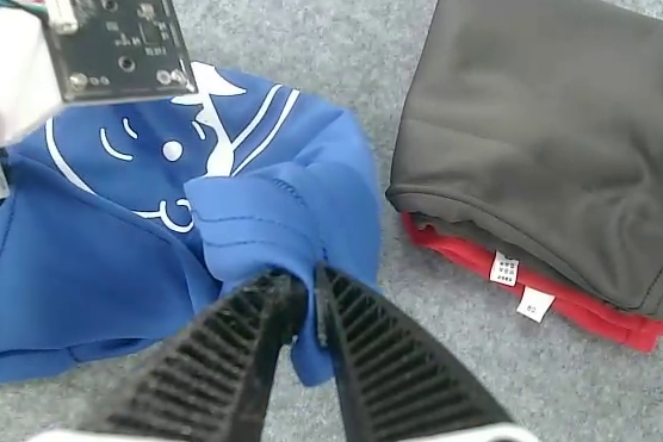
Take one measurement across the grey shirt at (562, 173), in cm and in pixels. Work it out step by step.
True size ≈ 13.9 cm
Opposite edges: (527, 267), (625, 10)
Size in pixels = √((625 - 527)² + (267 - 10)²) = 275 px
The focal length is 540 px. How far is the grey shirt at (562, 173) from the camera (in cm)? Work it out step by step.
Distance = focal length × true size / size in pixels = 540 × 13.9 / 275 = 27.3 cm
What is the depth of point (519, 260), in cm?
27.0
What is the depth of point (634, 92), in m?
0.264
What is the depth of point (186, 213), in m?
0.251
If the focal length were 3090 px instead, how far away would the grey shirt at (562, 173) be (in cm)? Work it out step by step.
Distance = focal length × true size / size in pixels = 3090 × 13.9 / 275 = 156.2 cm
